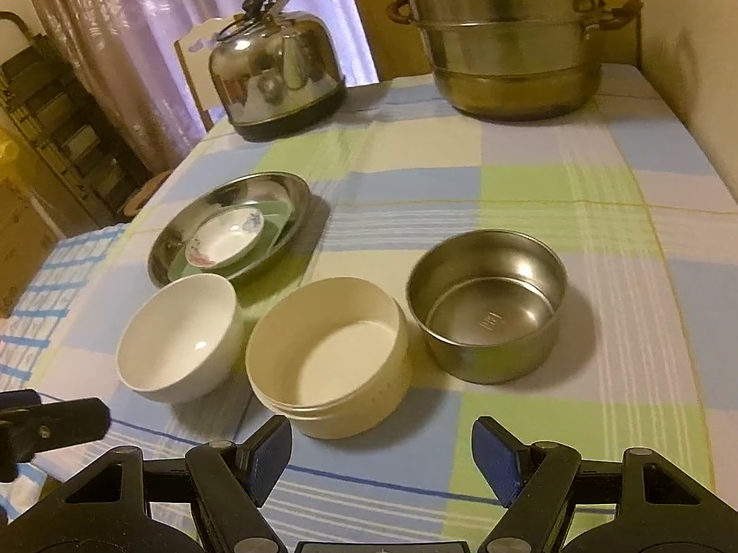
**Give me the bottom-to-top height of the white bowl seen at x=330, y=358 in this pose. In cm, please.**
roughly 5.2 centimeters

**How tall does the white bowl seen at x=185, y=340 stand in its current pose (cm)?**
roughly 5.9 centimeters

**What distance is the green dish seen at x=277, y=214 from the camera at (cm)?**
roughly 49.2 centimeters

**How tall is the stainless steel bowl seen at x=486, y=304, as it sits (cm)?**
roughly 4.8 centimeters

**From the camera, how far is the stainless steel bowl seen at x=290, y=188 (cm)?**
roughly 49.7 centimeters

